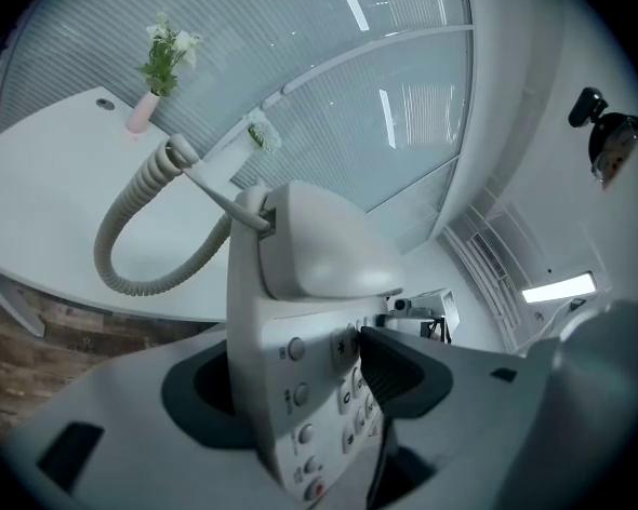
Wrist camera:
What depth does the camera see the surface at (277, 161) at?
I'd estimate 0.680 m.
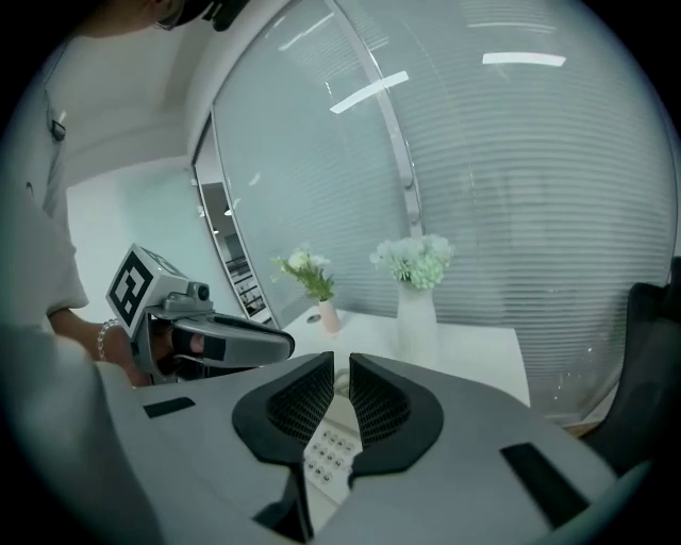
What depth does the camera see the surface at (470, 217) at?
I'd estimate 0.339 m.
